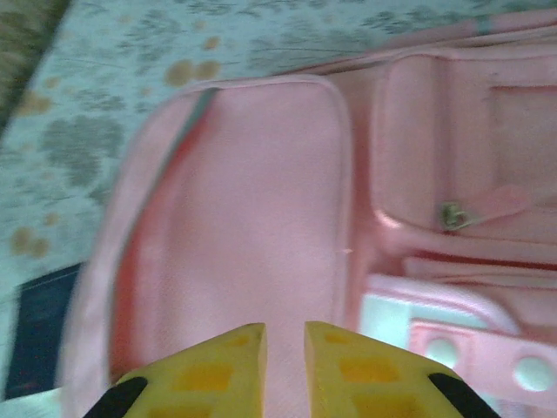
1. can u tell if the thin pink strap seen at x=511, y=367 is left or right of gripper
Right
2. can u tell if the bag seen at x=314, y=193 is left or right of gripper
Right
3. If we only count the gripper's forward direction, how far is the thin pink strap seen at x=511, y=367 from the fingertips? Write numbers in words.
Three centimetres
4. Along the gripper's forward direction, how far do the fingertips have left to the bag? Write numbers in words.
Eleven centimetres
5. Seen from my wrist camera, is the thin pink strap seen at x=511, y=367 above or below my line, and how far? Write numbers in words.
Five centimetres down
